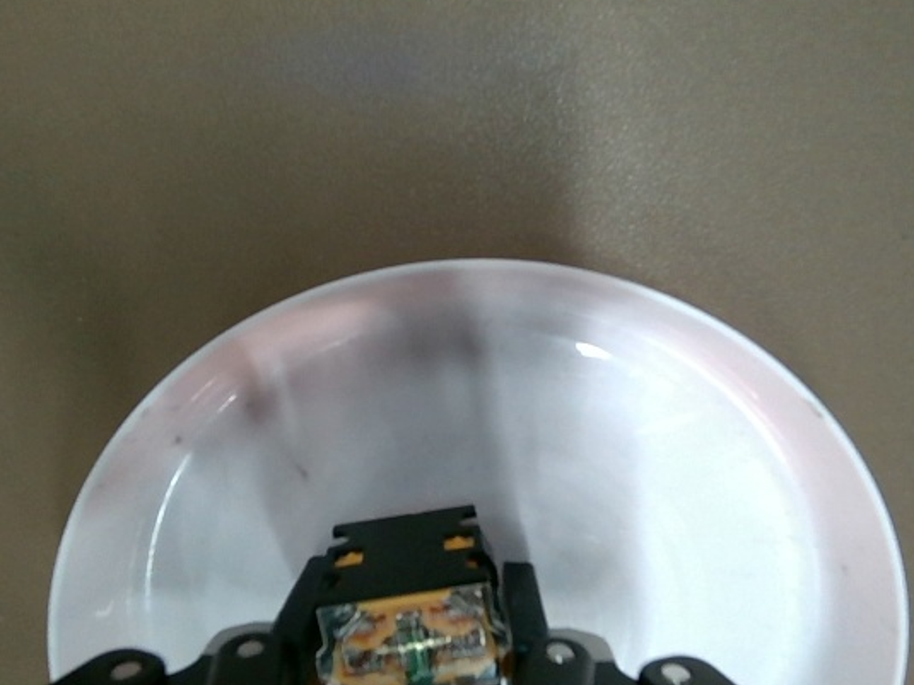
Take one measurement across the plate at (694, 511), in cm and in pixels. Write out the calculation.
Real size: about 16.3 cm
Edges: (105, 447), (895, 537)
Size in the image = sqrt((895 - 105)^2 + (537 - 447)^2) = 795 px
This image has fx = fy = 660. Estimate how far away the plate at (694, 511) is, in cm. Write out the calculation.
Depth = focal length * real size / size in the image = 660 * 16.3 / 795 = 13.5 cm
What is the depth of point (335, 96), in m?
0.129
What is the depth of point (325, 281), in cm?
13.9
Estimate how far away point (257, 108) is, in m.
0.130
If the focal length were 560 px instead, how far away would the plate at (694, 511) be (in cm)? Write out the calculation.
Depth = focal length * real size / size in the image = 560 * 16.3 / 795 = 11.5 cm
